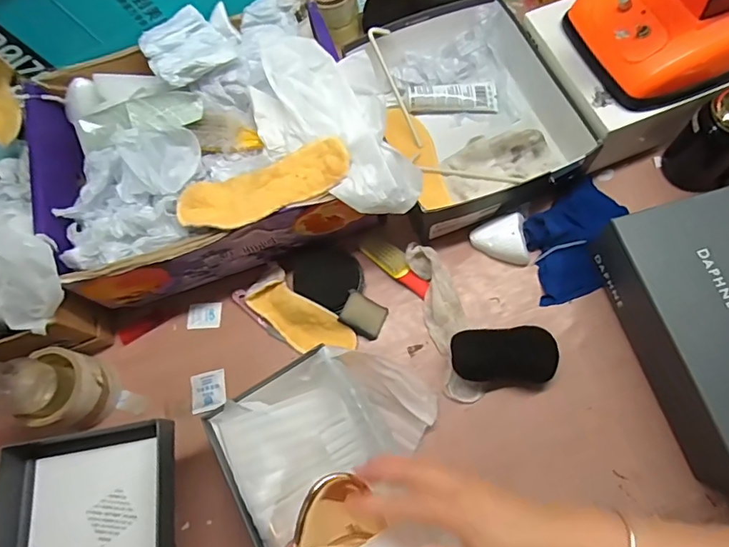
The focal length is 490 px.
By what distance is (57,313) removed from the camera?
0.589 m

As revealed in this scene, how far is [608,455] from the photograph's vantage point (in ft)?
1.881

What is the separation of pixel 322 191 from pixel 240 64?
194mm

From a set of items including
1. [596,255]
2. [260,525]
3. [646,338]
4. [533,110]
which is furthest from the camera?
[533,110]

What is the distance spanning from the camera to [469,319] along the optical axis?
647 millimetres

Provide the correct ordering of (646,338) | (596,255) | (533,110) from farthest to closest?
(533,110) > (596,255) > (646,338)

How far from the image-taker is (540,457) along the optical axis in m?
0.585

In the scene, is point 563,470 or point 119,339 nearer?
point 563,470

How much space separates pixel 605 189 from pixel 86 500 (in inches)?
29.51

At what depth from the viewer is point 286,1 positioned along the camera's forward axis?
64.8cm

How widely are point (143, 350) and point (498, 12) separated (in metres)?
0.700

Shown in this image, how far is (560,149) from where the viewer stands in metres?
0.707

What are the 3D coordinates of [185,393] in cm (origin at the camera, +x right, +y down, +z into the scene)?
(-23.2, 15.6, 65.4)

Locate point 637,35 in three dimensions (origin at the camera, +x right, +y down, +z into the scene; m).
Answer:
(0.330, -0.288, 0.565)

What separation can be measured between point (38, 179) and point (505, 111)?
642 mm

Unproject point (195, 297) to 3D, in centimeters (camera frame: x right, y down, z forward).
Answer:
(-23.5, 3.3, 69.6)

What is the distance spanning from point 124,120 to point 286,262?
268 millimetres

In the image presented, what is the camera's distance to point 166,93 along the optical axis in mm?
610

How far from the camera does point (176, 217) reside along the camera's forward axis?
57.3cm

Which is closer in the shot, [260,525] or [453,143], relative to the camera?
[260,525]

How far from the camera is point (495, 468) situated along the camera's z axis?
0.581 m

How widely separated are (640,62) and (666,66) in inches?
1.21

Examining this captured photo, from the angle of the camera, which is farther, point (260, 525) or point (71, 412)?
point (71, 412)
